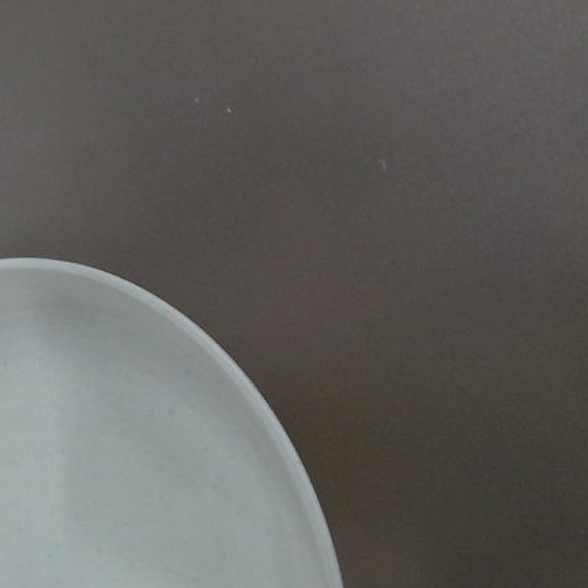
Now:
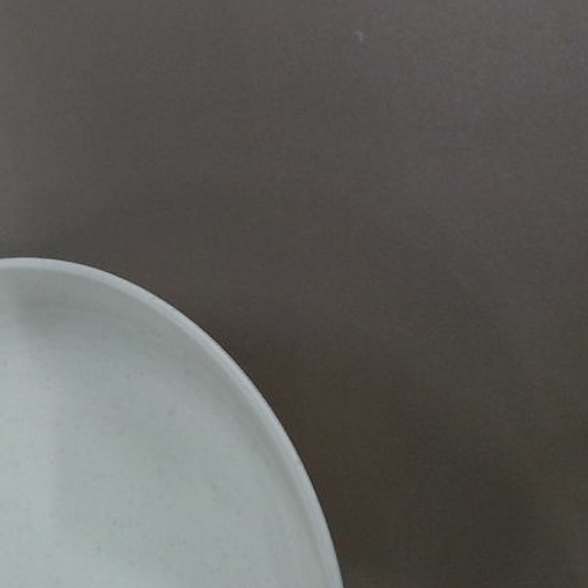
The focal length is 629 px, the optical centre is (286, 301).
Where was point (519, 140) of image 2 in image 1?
[520, 275]
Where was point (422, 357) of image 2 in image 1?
[432, 460]
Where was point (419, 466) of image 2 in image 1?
[427, 558]
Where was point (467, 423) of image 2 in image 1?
[470, 522]
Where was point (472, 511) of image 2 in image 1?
out of view
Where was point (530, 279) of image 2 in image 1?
[528, 398]
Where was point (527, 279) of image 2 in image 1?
[525, 397]
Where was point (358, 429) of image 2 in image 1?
[374, 521]
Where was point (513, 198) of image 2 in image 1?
[515, 325]
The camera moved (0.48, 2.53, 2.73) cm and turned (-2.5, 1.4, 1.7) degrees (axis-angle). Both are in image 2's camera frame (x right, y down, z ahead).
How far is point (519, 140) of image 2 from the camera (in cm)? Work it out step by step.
In image 1: (520, 275)
Lens distortion: small
Corrected for the turn = (520, 275) rotated by (2.5, -1.4, -1.7) degrees = (502, 241)
Parallax in y = 241 - 140 = 101 px
Pixels from centre = 241 - 301 = -60 px
Depth = (focal length · move down - pixels from centre · move ahead) / parallax = (629 · 2.53 - (-60) · 2.73) / 101 = (1591.37 - (-163.8)) / 101 = 1755.17 / 101 = 17.4 cm
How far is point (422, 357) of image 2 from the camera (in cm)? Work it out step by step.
In image 1: (432, 460)
Lens distortion: small
Corrected for the turn = (432, 460) rotated by (2.5, -1.4, -1.7) degrees = (419, 426)
Parallax in y = 426 - 357 = 69 px
Pixels from centre = 426 - 301 = 125 px
Depth = (focal length · move down - pixels from centre · move ahead) / parallax = (629 · 2.53 - 125 · 2.73) / 69 = (1591.37 - 341.25) / 69 = 1250.12 / 69 = 18.1 cm
